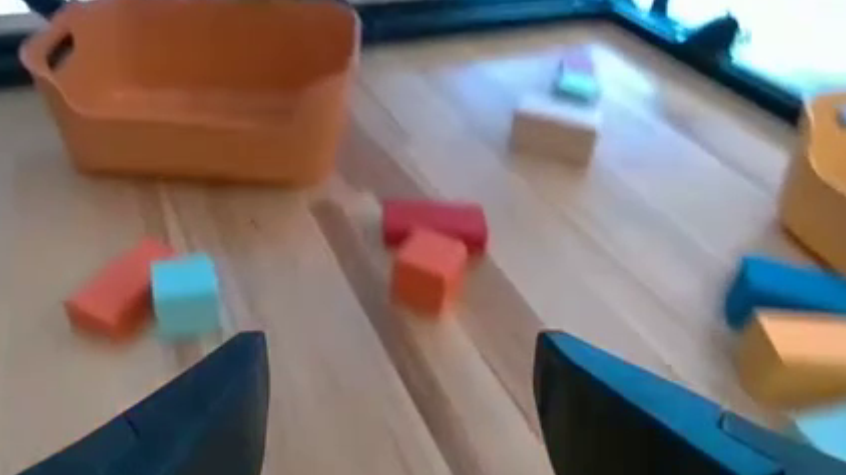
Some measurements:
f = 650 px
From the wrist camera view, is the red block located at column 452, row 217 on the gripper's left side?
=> nope
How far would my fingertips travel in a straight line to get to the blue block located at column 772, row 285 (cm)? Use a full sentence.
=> The blue block located at column 772, row 285 lies roughly 30.3 cm from the fingertips.
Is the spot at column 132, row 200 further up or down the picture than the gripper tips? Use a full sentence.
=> In the picture, the spot at column 132, row 200 appears further up.
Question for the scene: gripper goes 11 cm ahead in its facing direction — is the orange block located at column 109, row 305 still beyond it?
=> yep
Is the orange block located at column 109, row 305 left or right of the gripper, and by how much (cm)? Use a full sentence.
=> Measured left/right from the fingertips, the orange block located at column 109, row 305 sits 12.8 cm to the left.
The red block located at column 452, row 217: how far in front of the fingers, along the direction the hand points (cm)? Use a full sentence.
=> The forward offset of the red block located at column 452, row 217 from the gripper's fingertips along the approach axis is 27.0 cm.
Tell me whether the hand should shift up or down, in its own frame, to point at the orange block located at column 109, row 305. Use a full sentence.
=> To aim directly at the orange block located at column 109, row 305, the end effector must shift, in its own frame, down.
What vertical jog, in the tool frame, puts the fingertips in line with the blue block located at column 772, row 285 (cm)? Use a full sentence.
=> The up/down offset of the blue block located at column 772, row 285 from the tool axis, in gripper coordinates, is 7.9 cm down.
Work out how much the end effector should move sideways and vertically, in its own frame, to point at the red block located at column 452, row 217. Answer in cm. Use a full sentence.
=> Aligning the claw with the red block located at column 452, row 217 in the gripper frame takes 5.1 cm to the right and 6.4 cm down.
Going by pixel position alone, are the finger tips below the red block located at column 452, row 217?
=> Yep.
